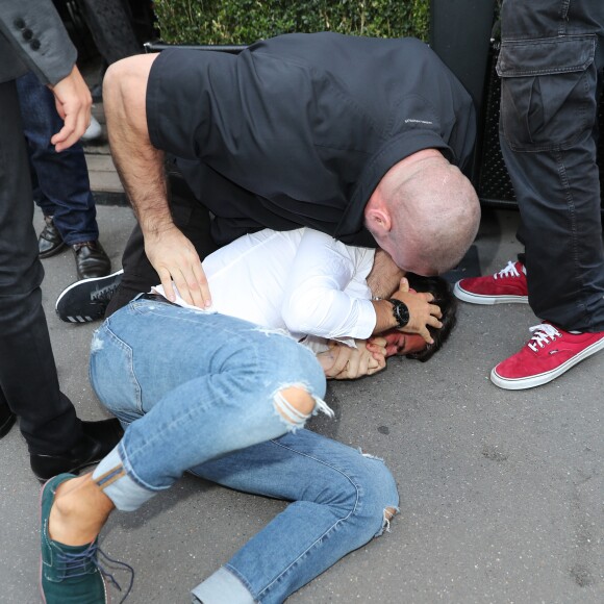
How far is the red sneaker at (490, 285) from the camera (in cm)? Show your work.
Edges: (454, 284), (527, 282)
Actual size across the view ≈ 28.4 cm
Apparent size = sqrt((527 - 454)^2 + (284 - 282)^2) = 73 px
Focal length ≈ 690 px
Depth = focal length * actual size / apparent size = 690 * 28.4 / 73 = 268.4 cm
